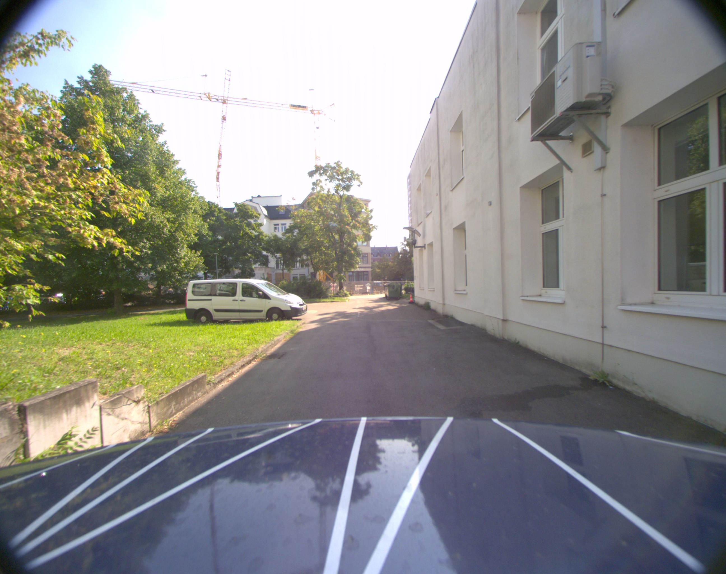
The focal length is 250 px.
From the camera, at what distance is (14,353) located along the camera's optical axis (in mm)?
4487

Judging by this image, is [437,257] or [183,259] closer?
[437,257]

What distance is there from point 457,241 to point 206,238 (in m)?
23.5

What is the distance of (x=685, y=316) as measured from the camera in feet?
9.52

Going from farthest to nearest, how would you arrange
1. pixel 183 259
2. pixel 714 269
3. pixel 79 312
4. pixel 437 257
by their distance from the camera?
pixel 79 312, pixel 183 259, pixel 437 257, pixel 714 269

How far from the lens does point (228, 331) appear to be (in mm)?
8503

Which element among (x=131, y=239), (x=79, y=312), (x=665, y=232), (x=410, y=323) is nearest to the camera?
(x=665, y=232)

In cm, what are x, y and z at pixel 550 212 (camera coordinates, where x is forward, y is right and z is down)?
(517, 377, -156)

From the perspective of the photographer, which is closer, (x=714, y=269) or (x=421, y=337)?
(x=714, y=269)

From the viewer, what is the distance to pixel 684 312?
9.62 feet

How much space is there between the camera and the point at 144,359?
4955 mm

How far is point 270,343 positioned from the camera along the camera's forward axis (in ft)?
22.6

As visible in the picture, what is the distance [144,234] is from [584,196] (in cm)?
1961

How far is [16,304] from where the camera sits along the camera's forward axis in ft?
15.3

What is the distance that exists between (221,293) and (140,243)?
5.92 m

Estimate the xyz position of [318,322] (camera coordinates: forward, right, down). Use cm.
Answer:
(1115, -200, 141)

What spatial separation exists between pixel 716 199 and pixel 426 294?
11.0 metres

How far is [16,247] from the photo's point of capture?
360 centimetres

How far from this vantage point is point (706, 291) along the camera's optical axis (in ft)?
9.22

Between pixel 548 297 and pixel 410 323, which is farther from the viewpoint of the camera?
pixel 410 323

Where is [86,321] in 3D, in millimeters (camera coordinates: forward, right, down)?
(14055, -15297, 1735)

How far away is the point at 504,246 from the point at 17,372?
807 cm

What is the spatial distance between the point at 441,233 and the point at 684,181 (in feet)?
24.4
